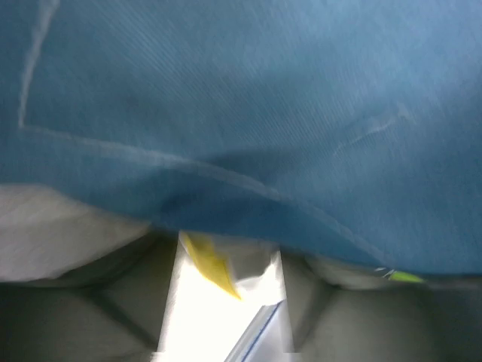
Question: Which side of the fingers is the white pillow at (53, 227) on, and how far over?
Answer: Left 5.9 centimetres

